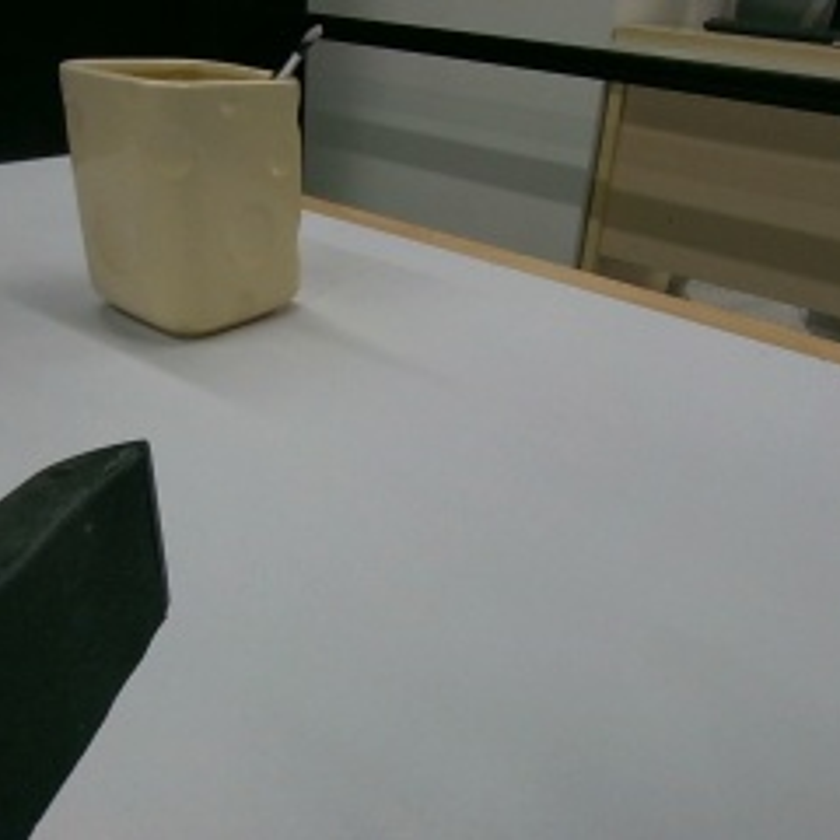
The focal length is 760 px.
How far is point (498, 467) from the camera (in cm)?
27.8
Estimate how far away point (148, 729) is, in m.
0.169
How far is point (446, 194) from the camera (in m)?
1.669
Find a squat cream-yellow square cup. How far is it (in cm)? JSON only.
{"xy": [183, 131], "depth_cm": 30.0}
